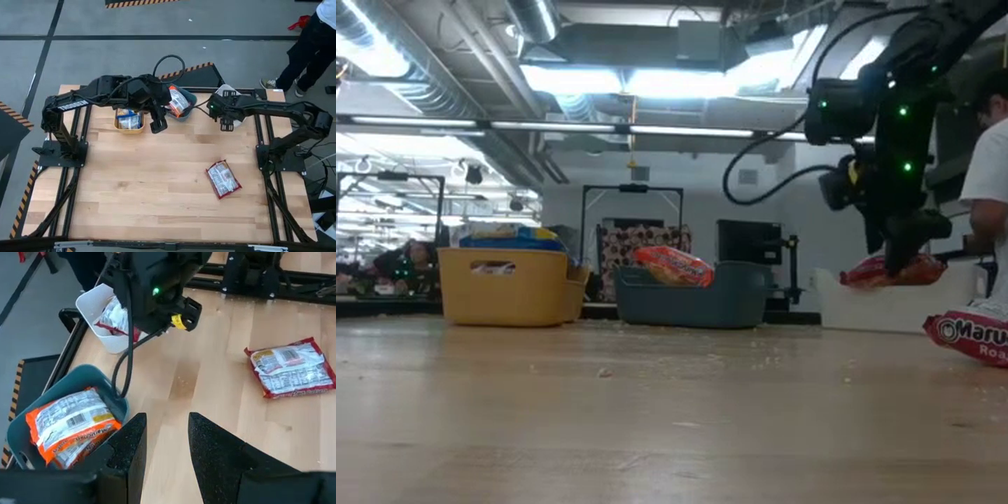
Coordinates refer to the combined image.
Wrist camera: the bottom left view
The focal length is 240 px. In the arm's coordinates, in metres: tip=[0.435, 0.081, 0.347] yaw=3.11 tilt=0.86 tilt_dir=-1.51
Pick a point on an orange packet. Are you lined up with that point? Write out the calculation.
Orange packet: pixel (74, 422)
Spot straight below the gripper: (173, 486)
Gap right in the image ≈ -0.158 m
Gap up in the image ≈ 0.094 m
Image right, in the arm's axes = (cos(yaw), sin(yaw)) = (cos(3.11), sin(3.11)) = (-1.000, 0.032)
Image up, in the arm's axes = (-sin(yaw), cos(yaw)) = (-0.032, -1.000)
Move = gap right · image right + gap up · image up = -0.158 · (-1.000, 0.032) + 0.094 · (-0.032, -1.000) = (0.155, -0.099) m
Target = tip + move = (0.435, 0.081) + (0.155, -0.099) = (0.590, -0.018) m
Length of the move = √(0.155² + (-0.099)²) = 0.184 m
Lined up (within 0.02 m)? 0.184 ≥ 0.02, so no
